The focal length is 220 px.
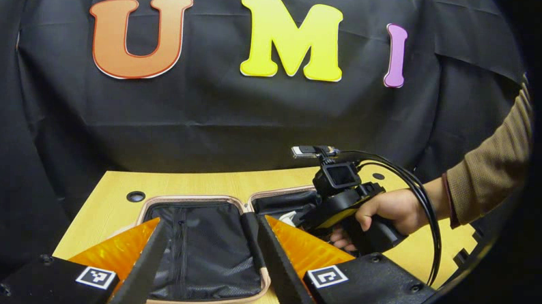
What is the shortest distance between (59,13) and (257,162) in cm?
87.1

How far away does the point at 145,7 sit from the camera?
40.2 centimetres

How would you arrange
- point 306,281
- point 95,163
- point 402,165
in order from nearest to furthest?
point 306,281 < point 95,163 < point 402,165

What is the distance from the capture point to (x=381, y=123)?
817 millimetres

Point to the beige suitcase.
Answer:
(204,300)

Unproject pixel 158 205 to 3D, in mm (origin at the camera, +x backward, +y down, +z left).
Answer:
(-429, 143, 242)

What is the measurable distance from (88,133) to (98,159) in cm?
10.8

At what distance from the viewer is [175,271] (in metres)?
0.288

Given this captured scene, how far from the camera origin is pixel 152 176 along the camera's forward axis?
608 millimetres

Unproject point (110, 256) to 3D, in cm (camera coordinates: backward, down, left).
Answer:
(-7.8, 6.6, 7.7)

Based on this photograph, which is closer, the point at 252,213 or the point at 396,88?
the point at 252,213

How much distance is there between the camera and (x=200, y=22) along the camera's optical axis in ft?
1.569

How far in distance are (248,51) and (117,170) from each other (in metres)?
0.599

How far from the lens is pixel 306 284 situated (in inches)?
3.08

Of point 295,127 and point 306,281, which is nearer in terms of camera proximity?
point 306,281

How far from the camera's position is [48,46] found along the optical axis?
306 millimetres

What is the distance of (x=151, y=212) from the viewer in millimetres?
406

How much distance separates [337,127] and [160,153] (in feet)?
1.986
